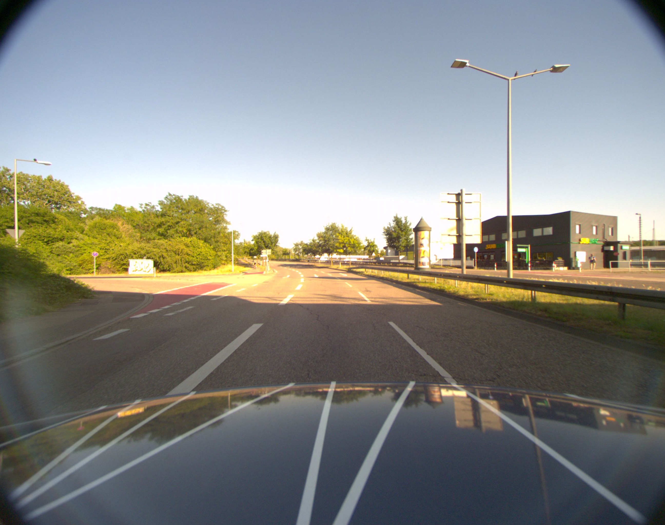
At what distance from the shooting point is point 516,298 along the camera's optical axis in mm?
8126

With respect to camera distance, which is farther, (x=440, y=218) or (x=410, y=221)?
(x=410, y=221)

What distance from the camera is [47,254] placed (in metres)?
11.1

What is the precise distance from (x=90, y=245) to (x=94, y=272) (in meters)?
3.97

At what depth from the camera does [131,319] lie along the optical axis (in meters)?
7.49

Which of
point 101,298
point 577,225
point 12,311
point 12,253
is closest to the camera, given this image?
point 12,311

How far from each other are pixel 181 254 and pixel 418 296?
37.0 meters

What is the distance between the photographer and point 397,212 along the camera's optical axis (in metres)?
44.6

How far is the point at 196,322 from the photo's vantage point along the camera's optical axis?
7007 mm

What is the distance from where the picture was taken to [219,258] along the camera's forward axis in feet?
152

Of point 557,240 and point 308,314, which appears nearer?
point 308,314

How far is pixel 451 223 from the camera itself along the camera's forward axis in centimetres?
1390

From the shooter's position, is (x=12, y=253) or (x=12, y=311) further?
(x=12, y=253)

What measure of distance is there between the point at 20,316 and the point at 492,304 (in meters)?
14.1

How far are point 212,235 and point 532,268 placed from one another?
165 ft

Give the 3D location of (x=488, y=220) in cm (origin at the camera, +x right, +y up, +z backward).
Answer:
(2594, 746, -3929)

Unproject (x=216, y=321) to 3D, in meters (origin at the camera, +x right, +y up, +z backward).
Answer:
(-3.57, -1.70, -7.08)

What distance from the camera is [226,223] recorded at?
2125 inches

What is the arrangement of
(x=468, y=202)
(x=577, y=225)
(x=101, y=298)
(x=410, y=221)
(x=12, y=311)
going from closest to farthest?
(x=12, y=311), (x=101, y=298), (x=468, y=202), (x=577, y=225), (x=410, y=221)

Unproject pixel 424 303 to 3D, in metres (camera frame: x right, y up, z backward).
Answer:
(3.39, -1.43, -8.74)

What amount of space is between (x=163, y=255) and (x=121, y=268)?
595 cm

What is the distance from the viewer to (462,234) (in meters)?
13.7

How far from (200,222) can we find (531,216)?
178 feet
